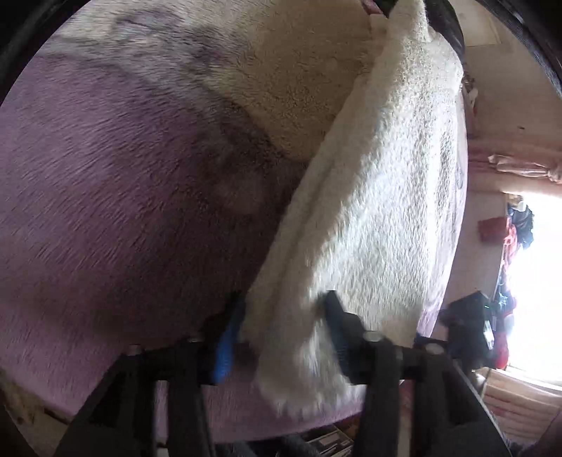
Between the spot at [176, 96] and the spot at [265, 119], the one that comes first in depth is the spot at [176, 96].
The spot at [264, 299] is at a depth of 0.118 m.
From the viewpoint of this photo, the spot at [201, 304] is 0.109 m away.
